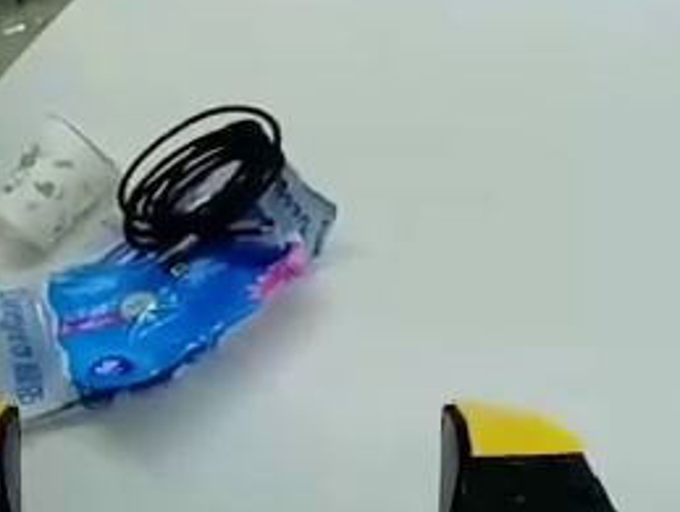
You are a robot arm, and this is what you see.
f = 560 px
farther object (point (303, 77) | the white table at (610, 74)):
point (303, 77)
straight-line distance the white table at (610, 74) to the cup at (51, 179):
371 mm
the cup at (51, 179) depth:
326 mm
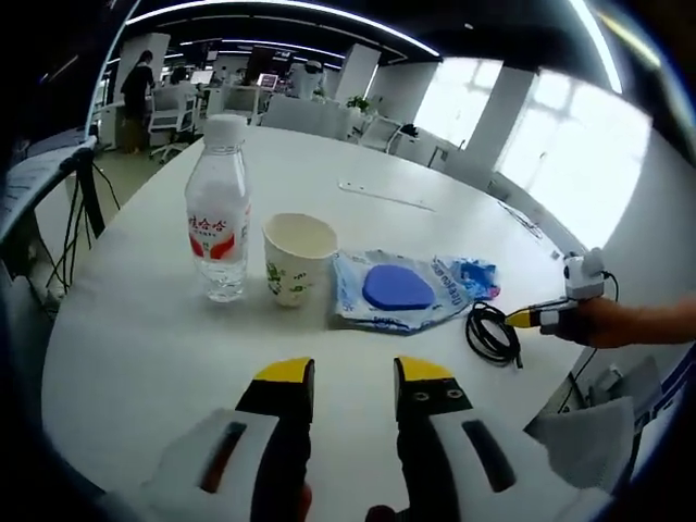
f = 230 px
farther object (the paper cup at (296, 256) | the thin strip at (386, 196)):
the thin strip
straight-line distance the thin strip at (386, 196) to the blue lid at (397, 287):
347 mm
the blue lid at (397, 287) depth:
299 mm
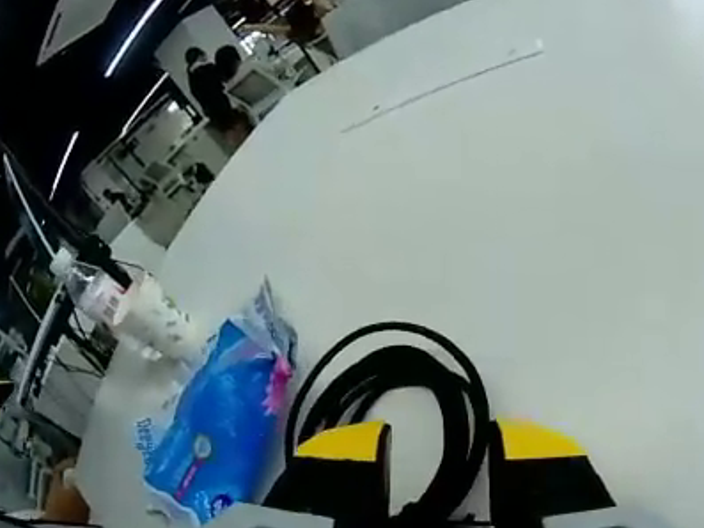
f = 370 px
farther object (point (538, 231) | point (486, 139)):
point (486, 139)
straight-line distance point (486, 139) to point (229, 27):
5527 mm
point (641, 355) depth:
115 mm
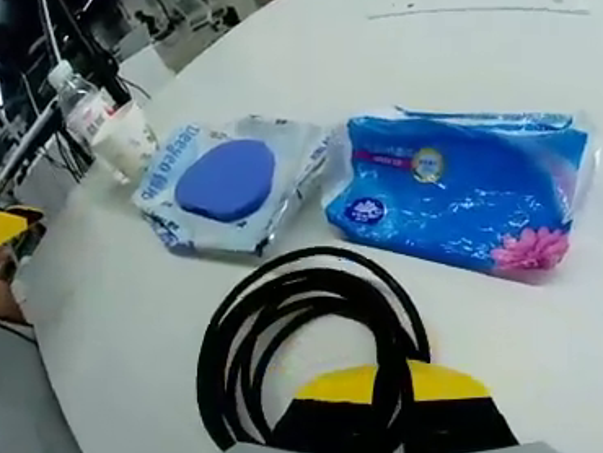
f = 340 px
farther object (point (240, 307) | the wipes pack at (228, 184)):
the wipes pack at (228, 184)
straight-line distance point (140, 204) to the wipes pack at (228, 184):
113 mm
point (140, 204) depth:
305 mm
